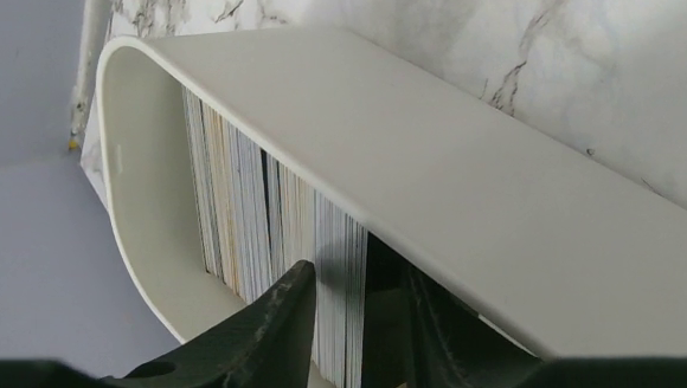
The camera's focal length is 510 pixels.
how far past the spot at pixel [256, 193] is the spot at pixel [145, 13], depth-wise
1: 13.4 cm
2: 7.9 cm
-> 1
